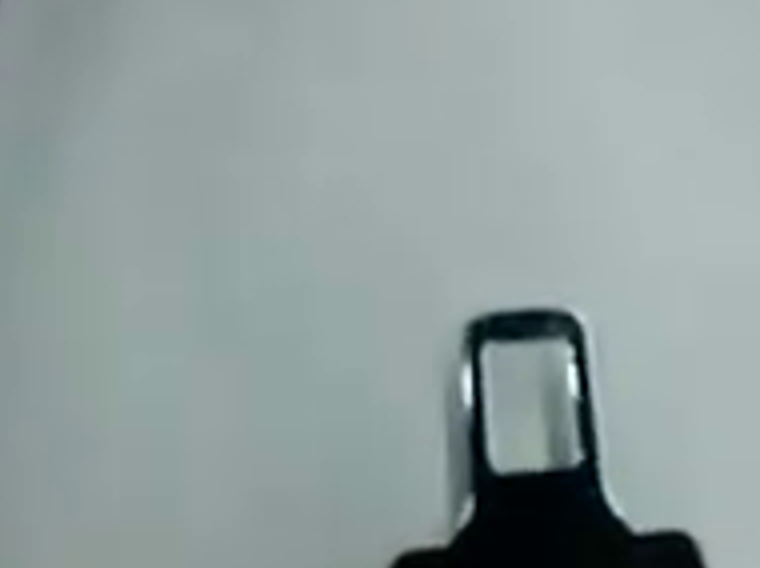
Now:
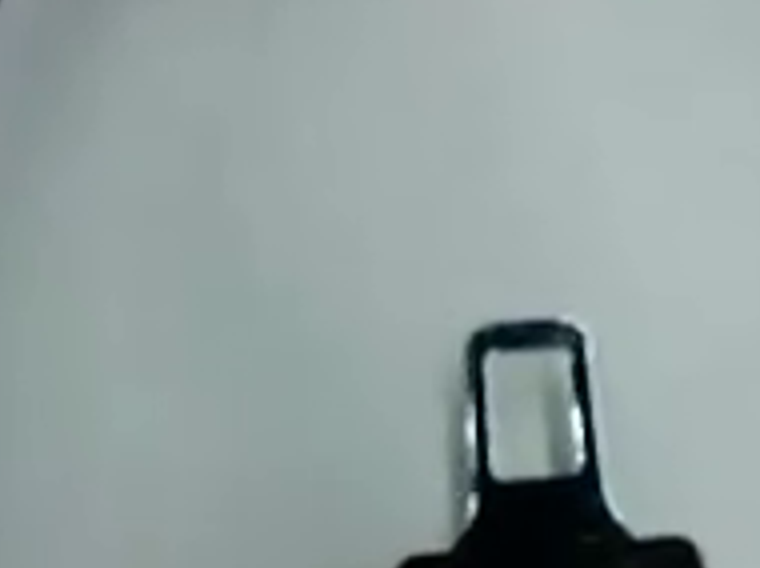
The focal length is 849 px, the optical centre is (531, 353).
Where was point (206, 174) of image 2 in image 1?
[210, 123]
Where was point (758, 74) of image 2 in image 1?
[741, 28]
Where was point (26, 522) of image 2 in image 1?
[30, 448]
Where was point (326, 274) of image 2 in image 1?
[321, 212]
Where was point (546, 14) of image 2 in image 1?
out of view
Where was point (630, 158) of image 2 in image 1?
[614, 105]
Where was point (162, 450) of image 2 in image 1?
[162, 377]
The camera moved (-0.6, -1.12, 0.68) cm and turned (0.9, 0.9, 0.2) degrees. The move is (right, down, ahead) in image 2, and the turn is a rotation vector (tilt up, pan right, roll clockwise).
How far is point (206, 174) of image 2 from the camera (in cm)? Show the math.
Match in image 1: (210, 123)
Lens distortion: too large to triangulate
Depth by eye ≈ 18.5 cm
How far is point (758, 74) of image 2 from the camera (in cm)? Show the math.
Match in image 1: (741, 28)
Lens distortion: too large to triangulate
Depth by eye ≈ 19.8 cm
